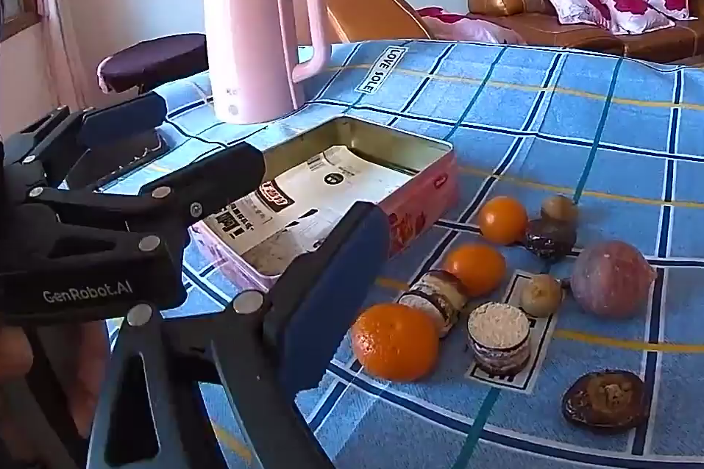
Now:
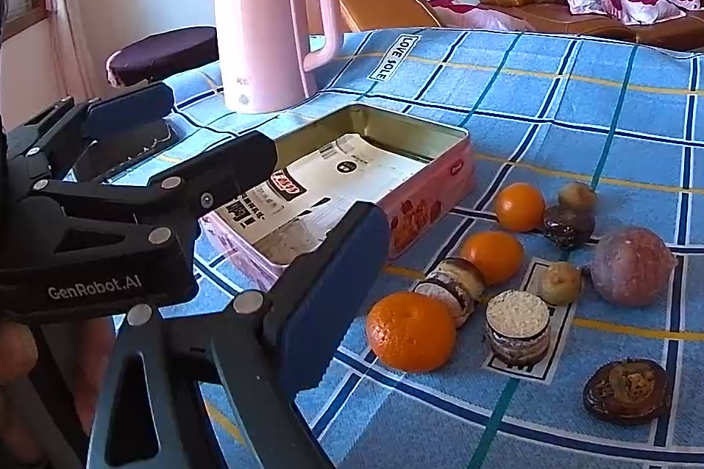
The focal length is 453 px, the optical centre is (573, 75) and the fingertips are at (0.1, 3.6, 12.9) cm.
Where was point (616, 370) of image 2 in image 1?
[594, 380]
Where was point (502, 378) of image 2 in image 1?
[484, 388]
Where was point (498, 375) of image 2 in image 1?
[480, 384]
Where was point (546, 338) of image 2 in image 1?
[527, 349]
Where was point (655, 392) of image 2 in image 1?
[633, 403]
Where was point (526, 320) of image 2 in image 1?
[506, 332]
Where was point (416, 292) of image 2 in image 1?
[400, 303]
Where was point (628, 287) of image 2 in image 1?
[607, 300]
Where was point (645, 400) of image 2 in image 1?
[622, 410]
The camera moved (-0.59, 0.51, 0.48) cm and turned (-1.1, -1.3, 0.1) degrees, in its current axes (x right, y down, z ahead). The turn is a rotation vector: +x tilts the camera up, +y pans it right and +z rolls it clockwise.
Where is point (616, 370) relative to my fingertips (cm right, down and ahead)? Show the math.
In image 1: (594, 380)
Lens distortion: too large to triangulate
Depth by eye ≈ 17.8 cm
Right of the camera ≈ 2.0 cm
Down from the camera ≈ 13.8 cm
Offset = (right, down, depth) - fingertips = (2.0, 13.8, 17.8) - (0.1, 3.6, 12.9) = (1.9, 10.2, 4.9) cm
Between the fingers? no
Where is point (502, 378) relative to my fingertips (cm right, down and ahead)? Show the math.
In image 1: (484, 388)
Lens distortion: too large to triangulate
Depth by eye ≈ 19.0 cm
Right of the camera ≈ -3.6 cm
Down from the camera ≈ 15.4 cm
Offset = (right, down, depth) - fingertips = (-3.6, 15.4, 19.0) - (0.1, 3.6, 12.9) = (-3.7, 11.8, 6.1) cm
Between the fingers? no
